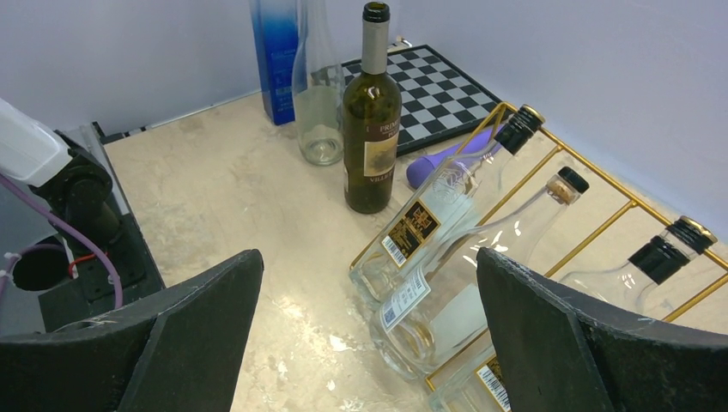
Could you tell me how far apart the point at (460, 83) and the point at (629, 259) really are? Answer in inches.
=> 22.9 in.
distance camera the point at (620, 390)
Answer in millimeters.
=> 68 mm.
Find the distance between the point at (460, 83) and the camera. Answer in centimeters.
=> 79.4 cm.
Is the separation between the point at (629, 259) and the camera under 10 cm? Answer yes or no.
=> No.
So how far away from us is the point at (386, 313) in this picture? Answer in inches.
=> 15.0 in.
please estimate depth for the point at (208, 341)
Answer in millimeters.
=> 101 mm.
